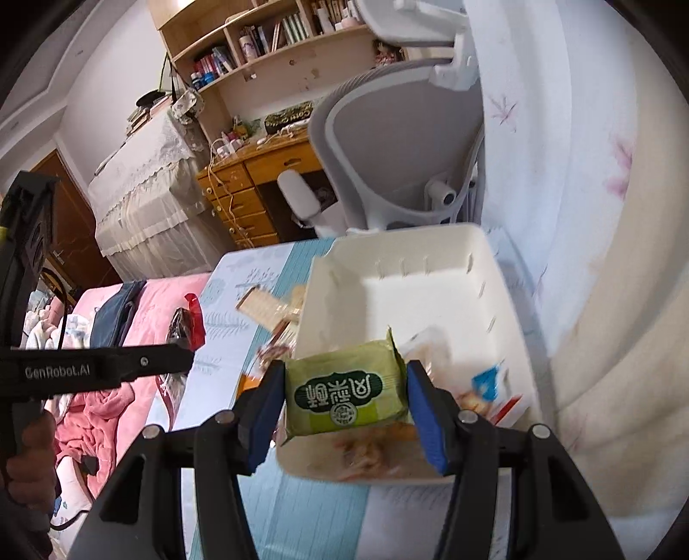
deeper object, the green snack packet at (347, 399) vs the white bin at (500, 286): white bin
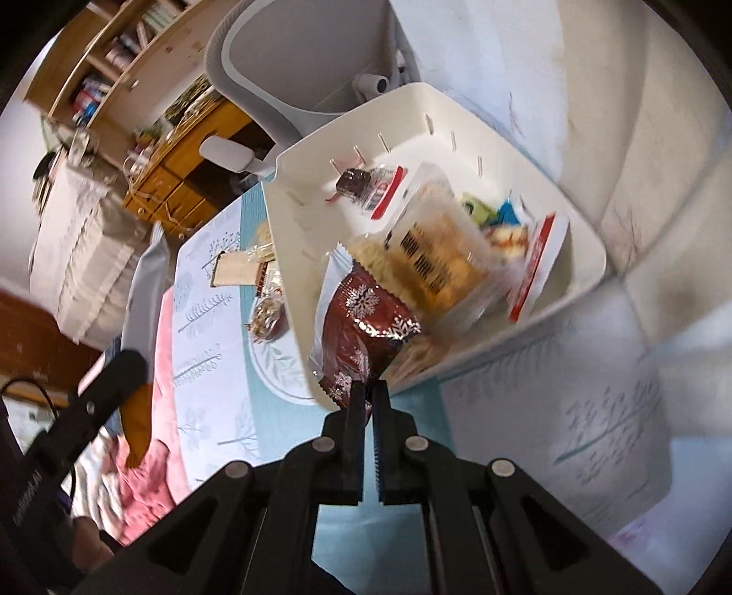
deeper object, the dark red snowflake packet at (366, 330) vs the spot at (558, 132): spot at (558, 132)
